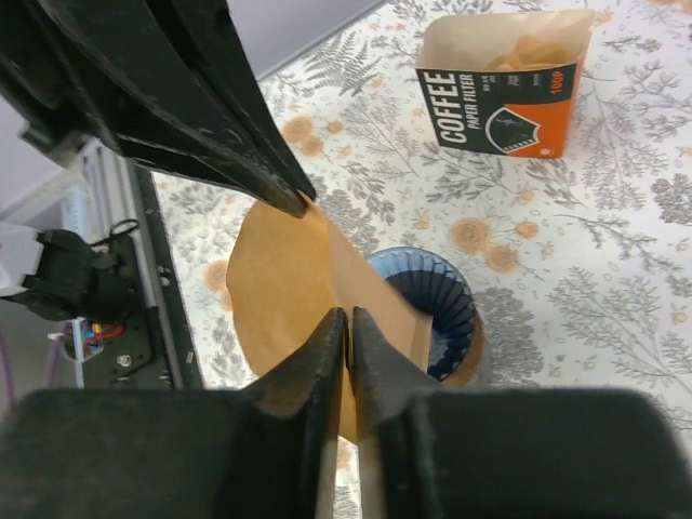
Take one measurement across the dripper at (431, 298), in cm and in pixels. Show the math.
Real size ≈ 8.0 cm
Endpoints: (404, 246), (463, 358)
Size in the image = √((463 − 404)² + (358 − 246)²) = 127 px
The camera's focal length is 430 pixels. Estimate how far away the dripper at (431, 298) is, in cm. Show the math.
Depth = focal length × real size ÷ size in the image = 430 × 8.0 ÷ 127 = 27.1 cm
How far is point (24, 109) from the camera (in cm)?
13.5
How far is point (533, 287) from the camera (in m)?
0.399
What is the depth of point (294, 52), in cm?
65.3
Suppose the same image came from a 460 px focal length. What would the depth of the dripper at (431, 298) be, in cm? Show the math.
Depth = focal length × real size ÷ size in the image = 460 × 8.0 ÷ 127 = 29.0 cm
